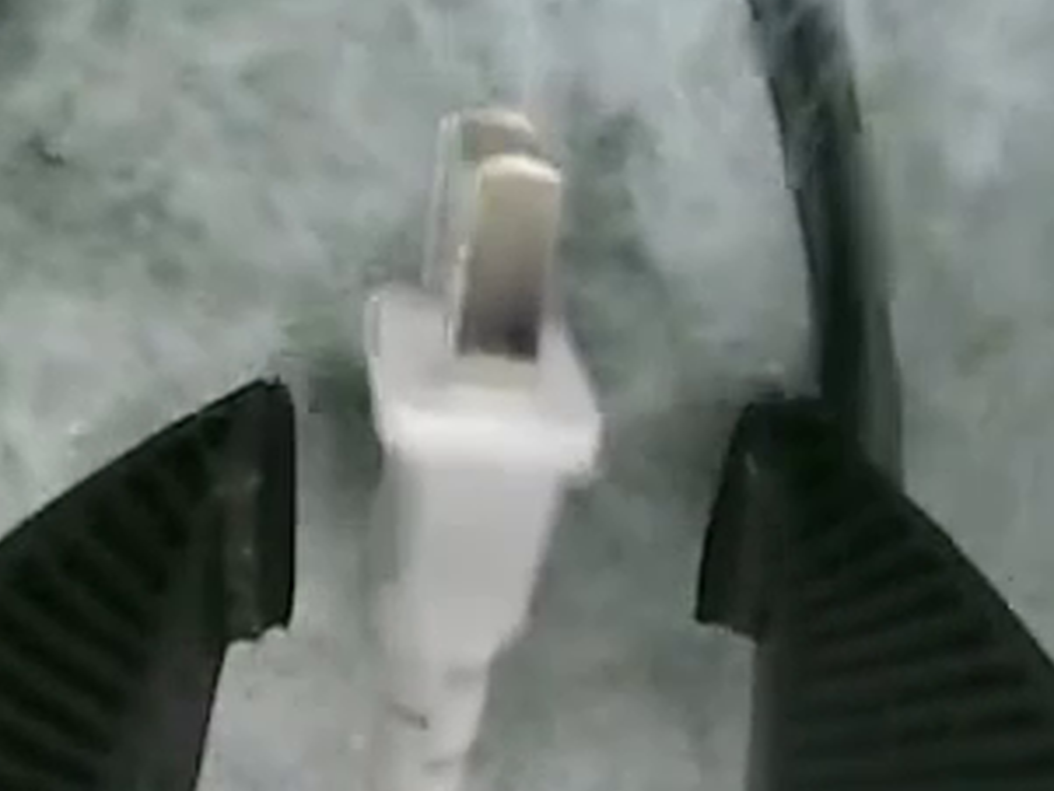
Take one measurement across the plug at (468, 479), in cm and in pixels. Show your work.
True size: about 1.6 cm
Edges: (379, 479), (586, 479)
Size in the image = 586 - 379 = 207 px
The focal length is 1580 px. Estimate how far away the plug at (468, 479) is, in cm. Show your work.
Distance = focal length * true size / size in the image = 1580 * 1.6 / 207 = 12.2 cm
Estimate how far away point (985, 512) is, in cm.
13.2
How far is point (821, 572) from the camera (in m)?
0.105
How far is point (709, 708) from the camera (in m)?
0.141
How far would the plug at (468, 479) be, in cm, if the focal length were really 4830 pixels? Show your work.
Distance = focal length * true size / size in the image = 4830 * 1.6 / 207 = 37.3 cm
